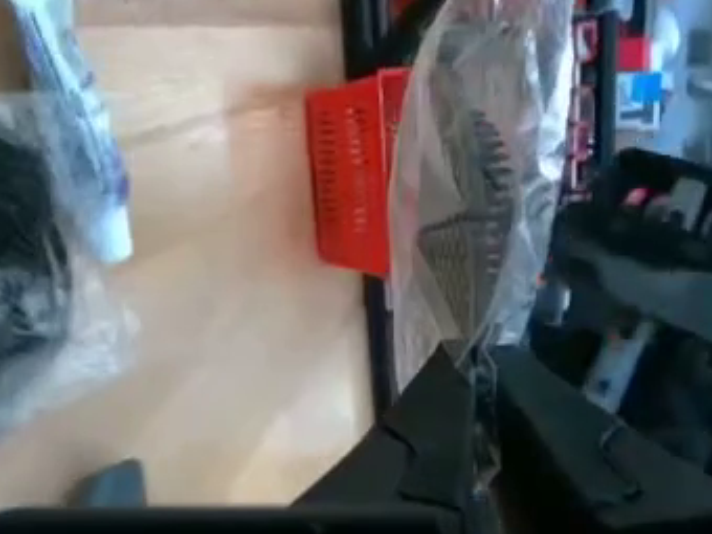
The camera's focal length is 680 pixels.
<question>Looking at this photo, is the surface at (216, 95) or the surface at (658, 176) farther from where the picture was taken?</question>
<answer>surface at (216, 95)</answer>
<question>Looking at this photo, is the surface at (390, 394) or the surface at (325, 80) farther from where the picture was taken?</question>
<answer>surface at (390, 394)</answer>
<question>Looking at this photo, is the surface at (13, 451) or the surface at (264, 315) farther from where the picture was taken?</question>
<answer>surface at (264, 315)</answer>
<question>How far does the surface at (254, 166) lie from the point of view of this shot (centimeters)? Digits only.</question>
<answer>40.2</answer>
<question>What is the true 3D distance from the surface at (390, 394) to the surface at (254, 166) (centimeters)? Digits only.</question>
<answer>35.3</answer>
